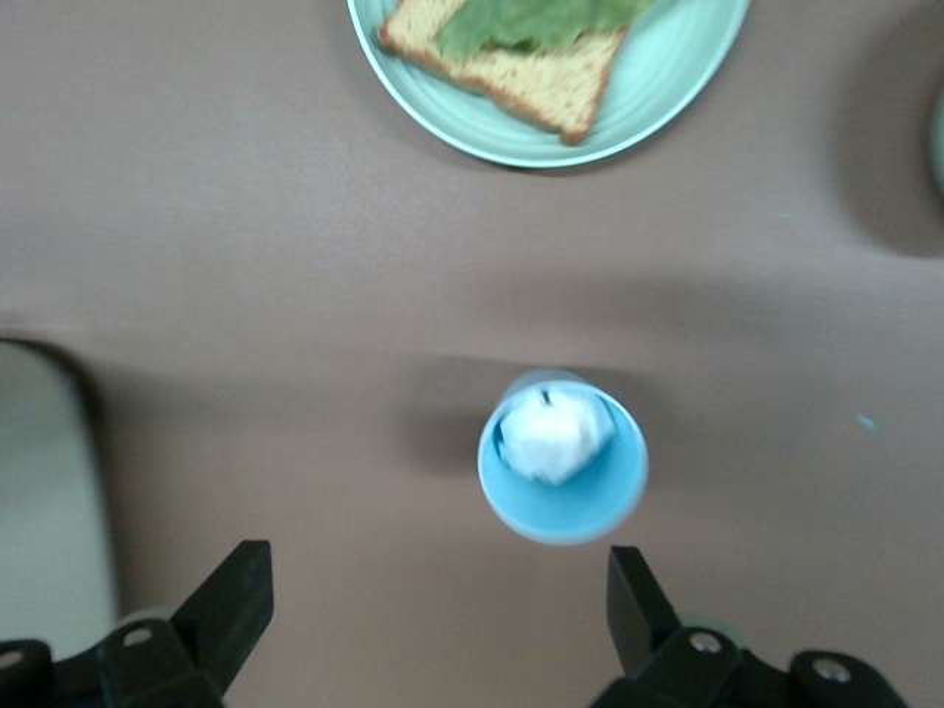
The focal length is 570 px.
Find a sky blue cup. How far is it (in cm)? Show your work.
Pixel: (575, 512)
Endpoints: (521, 533), (603, 393)
Span in pixels = √((603 − 521)² + (533 − 393)²) = 162 px
Physical span ≈ 8.1 cm
Distance from the camera = focal length × physical span / span in pixels = 570 × 8.1 / 162 = 28.5 cm
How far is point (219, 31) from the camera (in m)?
0.31
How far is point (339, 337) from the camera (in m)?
0.34
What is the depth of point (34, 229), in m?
0.34
